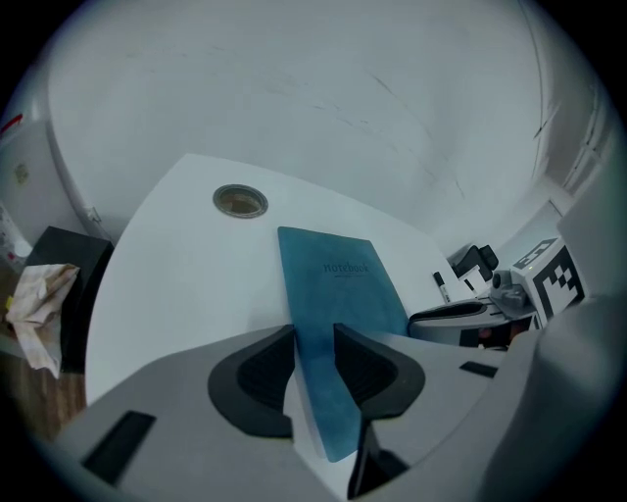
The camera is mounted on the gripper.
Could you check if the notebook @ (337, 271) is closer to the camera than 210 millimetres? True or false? True.
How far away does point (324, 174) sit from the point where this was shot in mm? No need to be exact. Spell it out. Four hundred seventy-three millimetres.
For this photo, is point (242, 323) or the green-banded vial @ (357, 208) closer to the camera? Can't see any green-banded vial.
